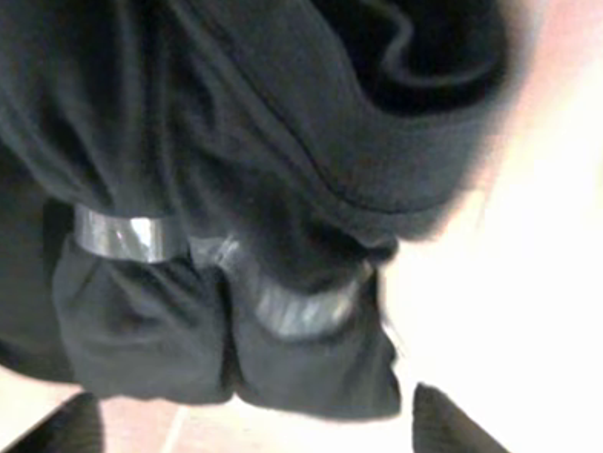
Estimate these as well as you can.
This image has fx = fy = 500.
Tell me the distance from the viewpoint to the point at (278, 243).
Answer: 12.2 centimeters
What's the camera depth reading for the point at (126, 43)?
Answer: 10.2 centimeters
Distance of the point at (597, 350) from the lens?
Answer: 21.2 centimeters
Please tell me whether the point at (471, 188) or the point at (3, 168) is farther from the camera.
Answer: the point at (471, 188)
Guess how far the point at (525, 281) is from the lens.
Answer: 20.1 centimeters
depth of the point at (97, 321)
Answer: 12.3 centimeters
